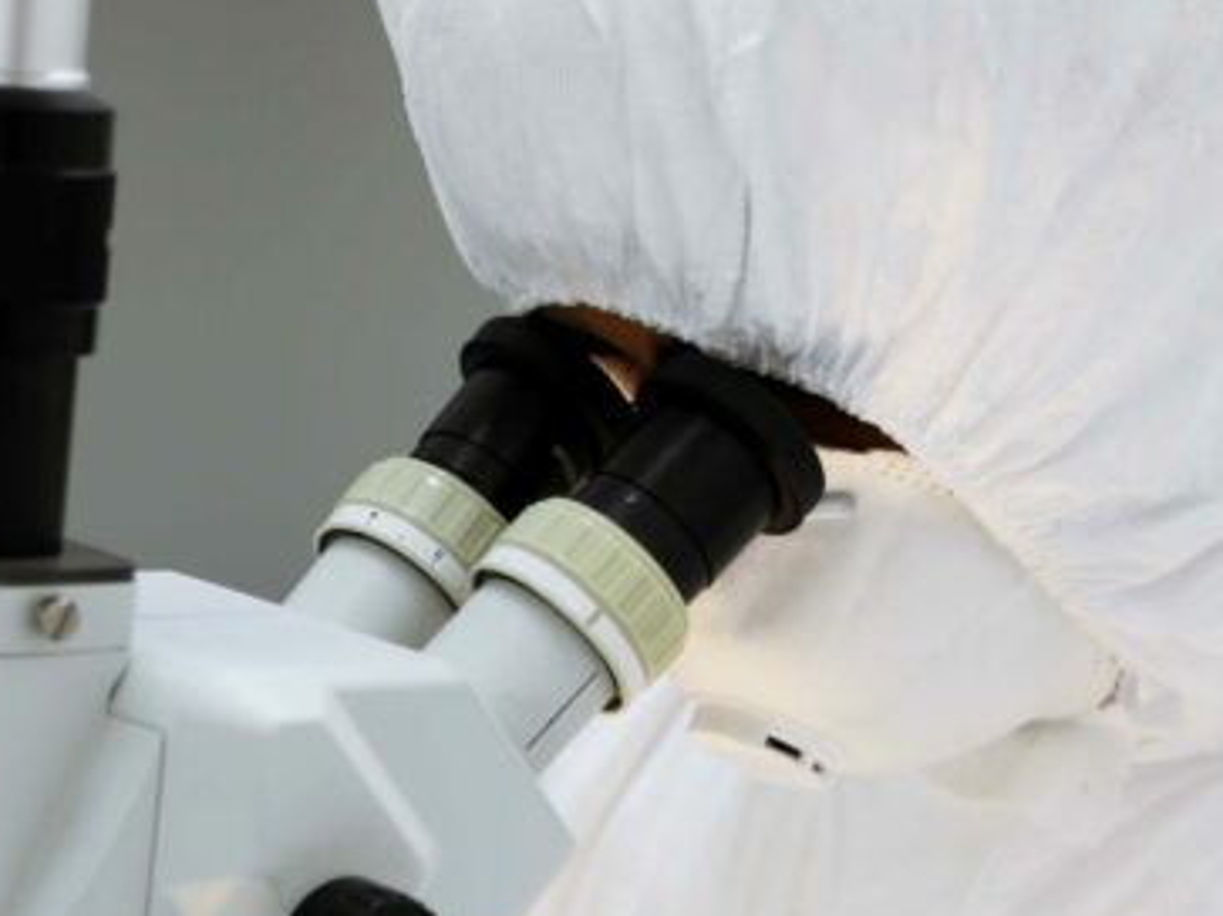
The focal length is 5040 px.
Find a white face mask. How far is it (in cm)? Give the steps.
Position in the image: (881, 638)
Endpoints: (678, 665), (1079, 628)
Size in the image = √((1079 − 678)² + (665 − 628)²) = 403 px
Real size ≈ 9.4 cm
Depth = focal length × real size / size in the image = 5040 × 9.4 / 403 = 117.6 cm
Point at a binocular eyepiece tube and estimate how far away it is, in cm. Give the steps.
Position in the image: (560, 520)
Endpoints: (321, 617), (803, 426)
Size in the image = √((803 − 321)² + (617 − 426)²) = 518 px
Real size ≈ 10.8 cm
Depth = focal length × real size / size in the image = 5040 × 10.8 / 518 = 105.1 cm
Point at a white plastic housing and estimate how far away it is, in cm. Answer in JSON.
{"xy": [122, 860], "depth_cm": 96.1}
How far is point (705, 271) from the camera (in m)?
1.101
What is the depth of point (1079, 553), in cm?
116.8
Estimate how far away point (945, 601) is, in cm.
117.8
